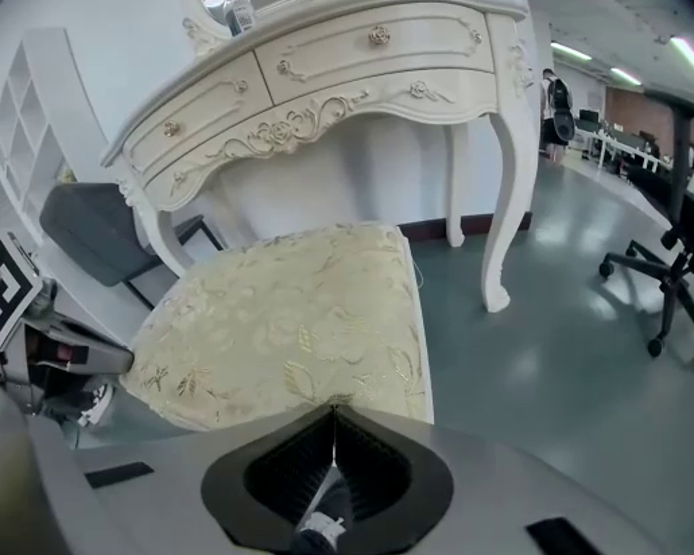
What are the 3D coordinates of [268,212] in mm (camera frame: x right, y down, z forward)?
(-342, -295, 864)

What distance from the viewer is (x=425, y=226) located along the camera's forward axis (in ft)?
2.913

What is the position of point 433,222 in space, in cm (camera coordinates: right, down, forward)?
(38.2, -24.8, 87.5)

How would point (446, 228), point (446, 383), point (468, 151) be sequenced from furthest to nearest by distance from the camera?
1. point (446, 228)
2. point (468, 151)
3. point (446, 383)

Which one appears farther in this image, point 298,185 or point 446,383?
point 298,185

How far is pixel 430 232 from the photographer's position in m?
0.901

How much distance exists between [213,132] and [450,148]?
68.4 centimetres

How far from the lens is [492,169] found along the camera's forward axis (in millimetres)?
705

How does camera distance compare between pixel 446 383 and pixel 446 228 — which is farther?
pixel 446 228

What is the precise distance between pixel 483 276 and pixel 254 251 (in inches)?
23.22

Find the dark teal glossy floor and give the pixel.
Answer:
(561, 350)

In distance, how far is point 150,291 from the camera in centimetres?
74.7

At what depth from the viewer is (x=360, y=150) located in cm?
71.1

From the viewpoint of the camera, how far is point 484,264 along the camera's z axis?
51.9cm

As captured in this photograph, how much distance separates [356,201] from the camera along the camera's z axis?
0.839m

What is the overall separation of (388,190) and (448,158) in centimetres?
25.6

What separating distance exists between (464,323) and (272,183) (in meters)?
0.873

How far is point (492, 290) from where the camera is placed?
532 mm
